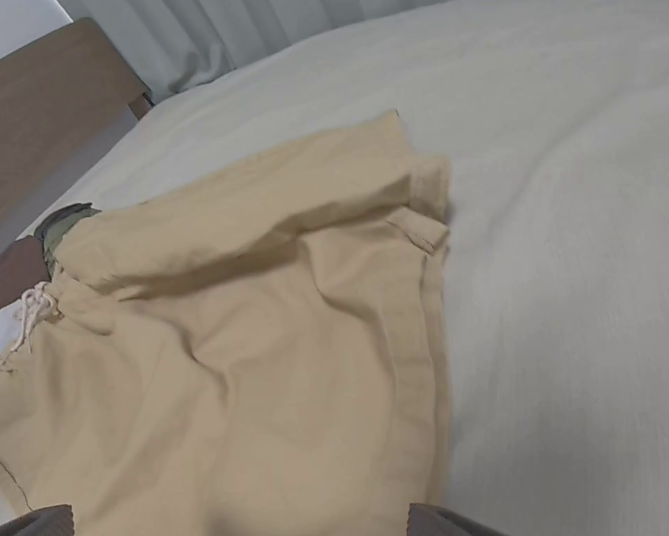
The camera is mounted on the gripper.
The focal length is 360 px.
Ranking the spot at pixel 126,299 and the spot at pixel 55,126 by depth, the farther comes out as the spot at pixel 55,126.
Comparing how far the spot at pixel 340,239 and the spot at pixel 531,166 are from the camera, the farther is the spot at pixel 531,166.
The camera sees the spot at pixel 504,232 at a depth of 209 mm.
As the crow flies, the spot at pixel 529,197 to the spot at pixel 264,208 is 164 mm.
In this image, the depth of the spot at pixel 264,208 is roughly 219 mm.
